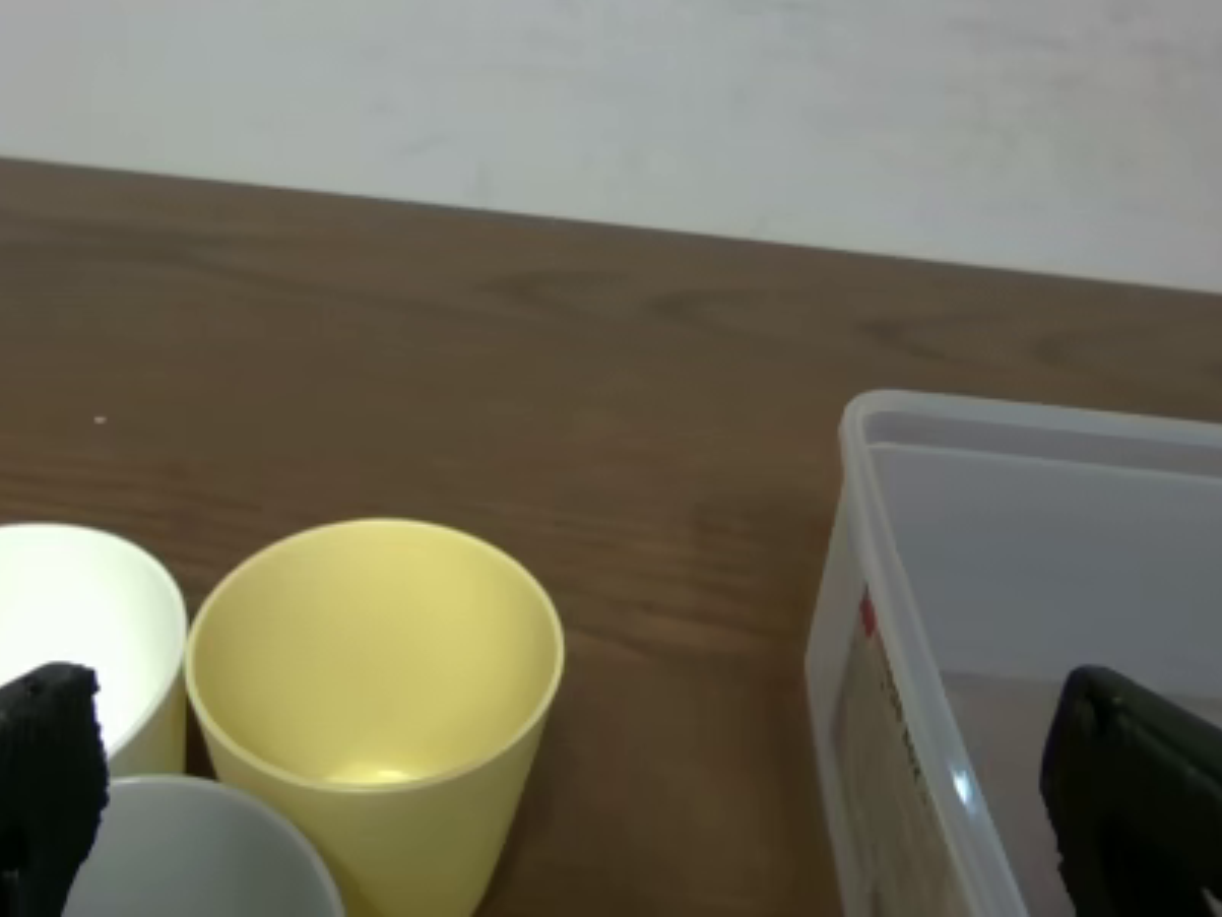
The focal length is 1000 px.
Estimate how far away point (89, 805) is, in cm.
9.4
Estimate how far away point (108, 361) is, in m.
0.440
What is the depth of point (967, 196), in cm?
58.8
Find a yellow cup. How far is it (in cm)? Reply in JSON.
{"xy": [376, 638], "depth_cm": 25.4}
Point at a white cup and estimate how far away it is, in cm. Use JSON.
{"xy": [10, 598], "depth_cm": 23.0}
